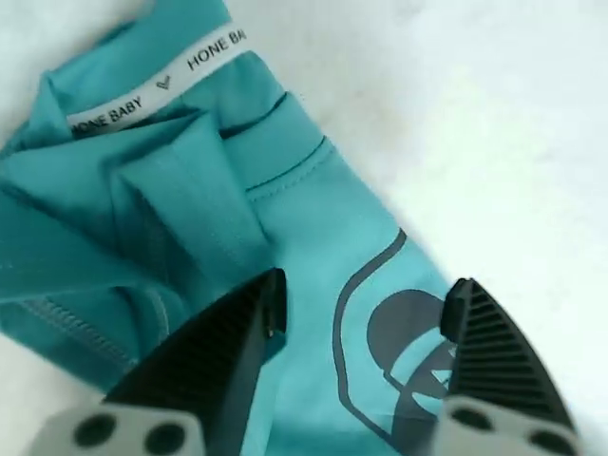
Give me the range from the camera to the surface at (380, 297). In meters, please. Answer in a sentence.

The surface at (380, 297) lies at roughly 0.177 meters from the camera.

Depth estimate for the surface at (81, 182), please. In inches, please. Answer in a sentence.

The surface at (81, 182) appears at a camera distance of 5.9 inches.

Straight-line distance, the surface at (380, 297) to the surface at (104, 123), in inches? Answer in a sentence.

The 3D distance between the surface at (380, 297) and the surface at (104, 123) comes to 4.9 inches.

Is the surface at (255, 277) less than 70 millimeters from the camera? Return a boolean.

false

